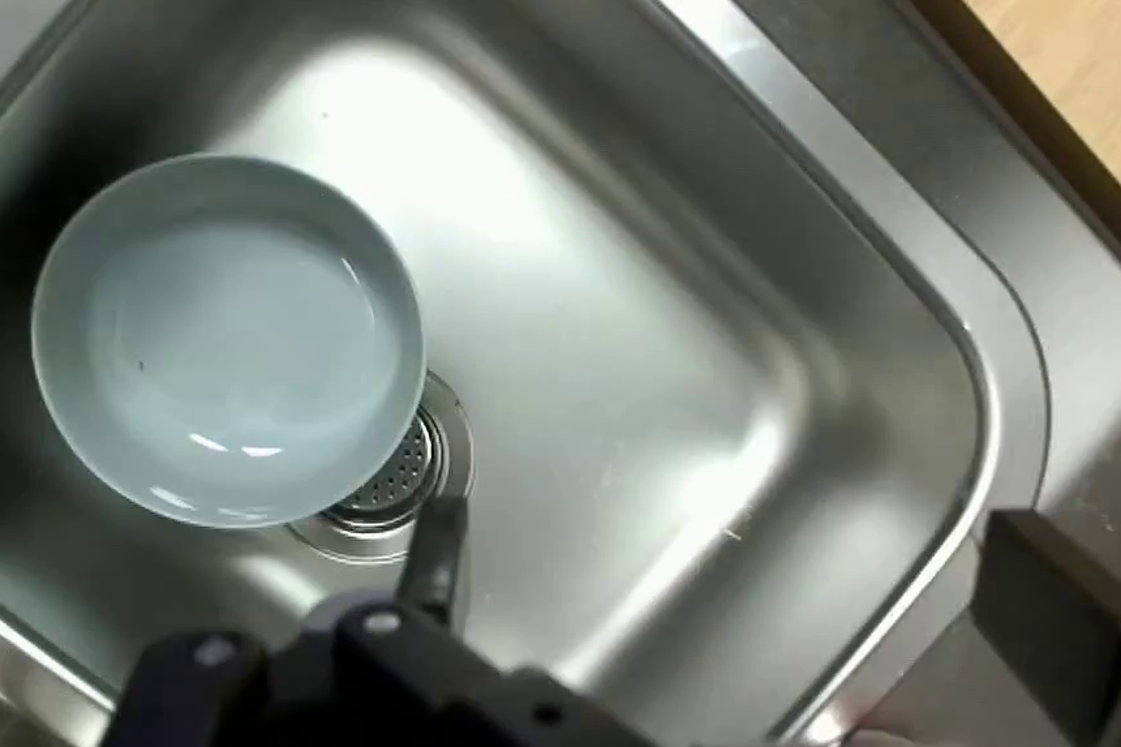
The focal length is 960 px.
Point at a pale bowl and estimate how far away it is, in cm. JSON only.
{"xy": [231, 342], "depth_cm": 51.7}
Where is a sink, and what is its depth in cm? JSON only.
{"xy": [622, 342], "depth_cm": 55.1}
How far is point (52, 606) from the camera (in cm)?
45.0
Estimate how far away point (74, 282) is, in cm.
45.5
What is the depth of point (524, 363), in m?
0.546
